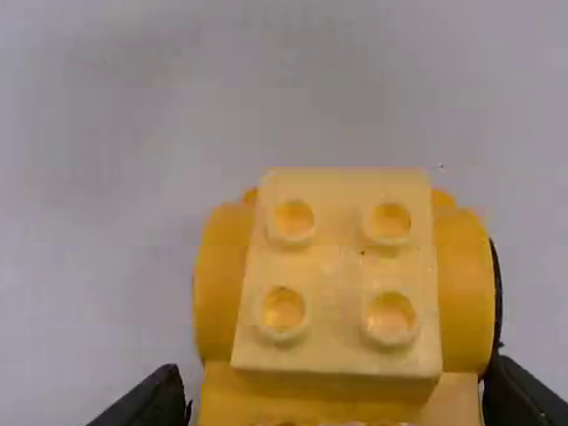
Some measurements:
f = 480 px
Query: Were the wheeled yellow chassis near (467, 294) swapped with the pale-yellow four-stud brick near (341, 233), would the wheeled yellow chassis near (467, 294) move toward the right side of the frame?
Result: no
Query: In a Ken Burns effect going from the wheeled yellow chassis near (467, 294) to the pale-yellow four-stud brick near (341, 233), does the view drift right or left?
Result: left
